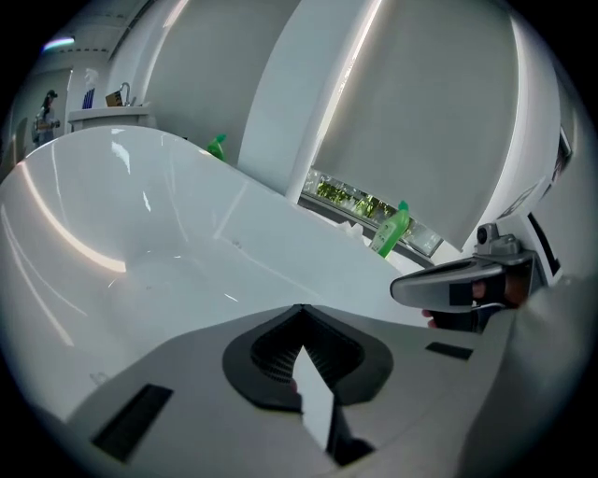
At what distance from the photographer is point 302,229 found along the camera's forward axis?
34.3cm

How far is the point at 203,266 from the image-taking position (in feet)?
1.510

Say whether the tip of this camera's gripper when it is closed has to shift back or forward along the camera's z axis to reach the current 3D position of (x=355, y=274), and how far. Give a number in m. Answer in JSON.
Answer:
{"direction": "forward", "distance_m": 0.214}

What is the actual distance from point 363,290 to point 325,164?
1.445 feet

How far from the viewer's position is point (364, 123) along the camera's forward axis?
0.383 meters

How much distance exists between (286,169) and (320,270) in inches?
11.66

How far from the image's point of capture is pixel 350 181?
1.590 ft

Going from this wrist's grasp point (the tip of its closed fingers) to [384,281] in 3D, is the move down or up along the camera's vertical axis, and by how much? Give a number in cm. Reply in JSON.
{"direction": "down", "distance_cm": 5.1}

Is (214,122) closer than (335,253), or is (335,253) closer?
(335,253)

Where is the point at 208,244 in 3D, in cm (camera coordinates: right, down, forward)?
(-32.1, 2.6, 44.5)

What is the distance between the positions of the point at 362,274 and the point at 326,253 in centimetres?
10.1

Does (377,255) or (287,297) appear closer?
(377,255)

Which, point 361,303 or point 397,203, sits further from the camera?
point 397,203

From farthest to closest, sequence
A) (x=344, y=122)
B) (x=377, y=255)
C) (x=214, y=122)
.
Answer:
1. (x=214, y=122)
2. (x=344, y=122)
3. (x=377, y=255)

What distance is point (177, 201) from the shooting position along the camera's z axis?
0.416 m

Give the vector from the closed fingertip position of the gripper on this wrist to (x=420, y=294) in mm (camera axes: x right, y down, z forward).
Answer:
(98, -2, -14)

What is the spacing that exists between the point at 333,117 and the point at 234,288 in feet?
2.278

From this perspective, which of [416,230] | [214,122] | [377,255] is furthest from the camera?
[416,230]

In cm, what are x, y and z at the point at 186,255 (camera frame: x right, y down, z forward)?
(-44.6, 7.3, 46.4)

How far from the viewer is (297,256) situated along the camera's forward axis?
36.8 centimetres

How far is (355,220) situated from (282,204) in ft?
1.433

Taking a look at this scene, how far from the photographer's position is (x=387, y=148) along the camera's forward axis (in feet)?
1.301

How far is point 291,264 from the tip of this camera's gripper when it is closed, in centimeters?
27.4

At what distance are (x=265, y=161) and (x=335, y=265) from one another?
0.355 m

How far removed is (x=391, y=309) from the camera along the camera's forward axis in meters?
0.272

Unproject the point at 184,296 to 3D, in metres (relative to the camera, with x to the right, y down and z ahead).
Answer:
(-0.397, 0.206, 0.383)

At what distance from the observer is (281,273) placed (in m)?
0.399
